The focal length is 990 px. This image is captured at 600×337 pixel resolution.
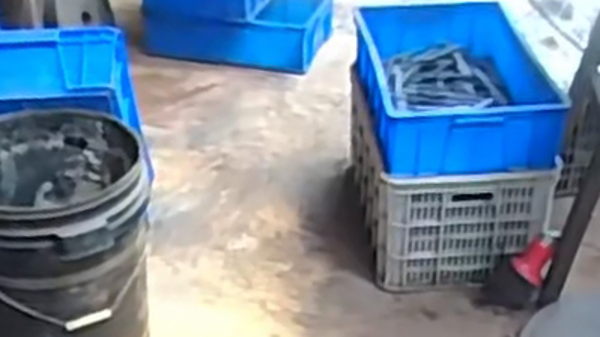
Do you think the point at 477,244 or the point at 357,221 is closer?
the point at 477,244

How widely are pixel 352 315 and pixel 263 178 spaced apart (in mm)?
613

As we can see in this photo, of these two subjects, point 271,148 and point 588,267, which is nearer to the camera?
point 588,267

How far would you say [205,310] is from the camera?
2150mm

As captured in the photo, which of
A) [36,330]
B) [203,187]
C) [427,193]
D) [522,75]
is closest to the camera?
[36,330]

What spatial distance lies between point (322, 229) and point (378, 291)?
0.27 metres

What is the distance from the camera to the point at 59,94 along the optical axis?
1879 mm

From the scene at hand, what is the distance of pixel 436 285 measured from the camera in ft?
7.00

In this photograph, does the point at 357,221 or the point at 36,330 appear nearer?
the point at 36,330

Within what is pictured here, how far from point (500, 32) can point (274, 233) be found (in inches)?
28.57

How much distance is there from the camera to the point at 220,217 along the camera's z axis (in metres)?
2.42

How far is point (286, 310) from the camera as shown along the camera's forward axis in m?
2.08

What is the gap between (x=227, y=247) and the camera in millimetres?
2317

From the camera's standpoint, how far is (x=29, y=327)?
1.76 m

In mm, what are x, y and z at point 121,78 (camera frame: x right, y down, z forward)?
(-351, -175, 1956)

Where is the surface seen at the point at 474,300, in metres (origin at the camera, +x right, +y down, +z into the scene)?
(0.365, 0.276, 2.072)

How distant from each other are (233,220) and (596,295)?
0.85 m

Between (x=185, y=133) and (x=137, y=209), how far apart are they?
1.05m

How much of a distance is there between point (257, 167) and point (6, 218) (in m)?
1.03

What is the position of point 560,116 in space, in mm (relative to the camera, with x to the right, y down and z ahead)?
(516, -103, 1972)

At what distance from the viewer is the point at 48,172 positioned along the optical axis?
2015mm

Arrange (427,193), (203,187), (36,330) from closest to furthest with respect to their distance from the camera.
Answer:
(36,330) → (427,193) → (203,187)

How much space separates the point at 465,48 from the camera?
2378 millimetres
